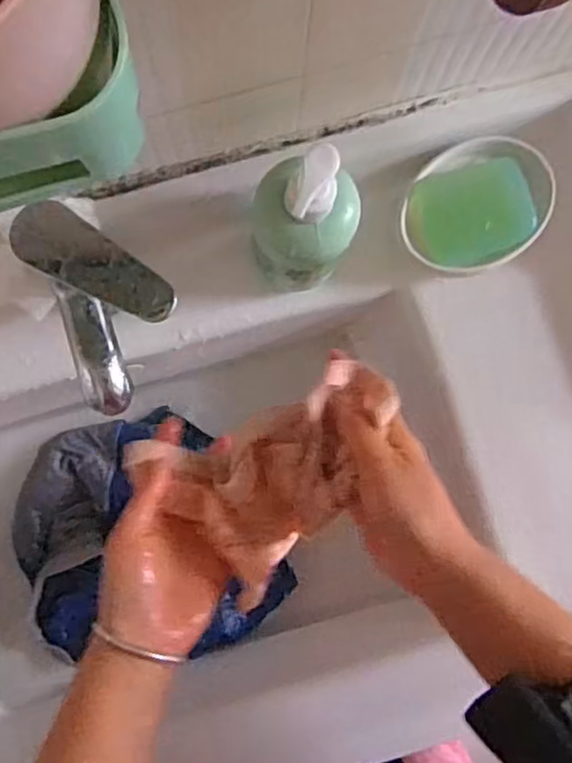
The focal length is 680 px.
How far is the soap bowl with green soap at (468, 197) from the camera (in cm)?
52.4
